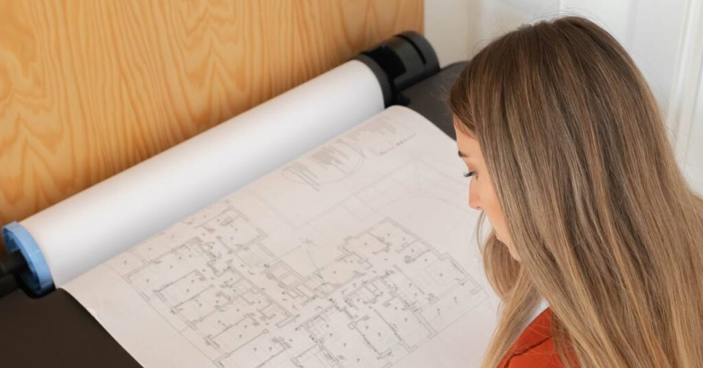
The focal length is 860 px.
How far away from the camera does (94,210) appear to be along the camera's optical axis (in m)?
0.99

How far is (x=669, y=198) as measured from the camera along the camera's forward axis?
2.27 feet

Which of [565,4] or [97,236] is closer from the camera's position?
[97,236]

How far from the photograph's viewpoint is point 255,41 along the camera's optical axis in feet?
3.74

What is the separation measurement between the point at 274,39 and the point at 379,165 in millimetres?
232

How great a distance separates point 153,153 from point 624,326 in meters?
0.66

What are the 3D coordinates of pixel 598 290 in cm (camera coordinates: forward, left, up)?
(69, -20, -9)

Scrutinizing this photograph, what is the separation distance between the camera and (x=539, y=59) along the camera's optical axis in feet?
2.21

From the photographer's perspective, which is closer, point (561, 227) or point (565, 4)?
point (561, 227)

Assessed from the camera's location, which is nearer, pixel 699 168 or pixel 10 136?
pixel 10 136

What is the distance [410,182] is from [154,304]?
345 millimetres

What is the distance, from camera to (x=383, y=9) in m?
1.26

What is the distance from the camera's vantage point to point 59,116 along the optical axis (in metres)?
1.00

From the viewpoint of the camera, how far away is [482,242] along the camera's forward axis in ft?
3.23

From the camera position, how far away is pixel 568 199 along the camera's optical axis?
26.2 inches

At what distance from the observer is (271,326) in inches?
35.9

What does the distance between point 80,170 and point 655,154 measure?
0.69 meters

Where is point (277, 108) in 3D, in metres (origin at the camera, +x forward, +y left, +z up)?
(1.11, 0.10, 0.10)

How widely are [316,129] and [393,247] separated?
0.23 metres

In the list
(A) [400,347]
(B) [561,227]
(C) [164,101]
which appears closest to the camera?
(B) [561,227]

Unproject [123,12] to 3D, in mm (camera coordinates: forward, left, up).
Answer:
(995, 265, 198)

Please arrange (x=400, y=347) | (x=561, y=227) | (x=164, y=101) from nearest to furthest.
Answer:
(x=561, y=227) → (x=400, y=347) → (x=164, y=101)

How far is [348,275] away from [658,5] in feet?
1.69
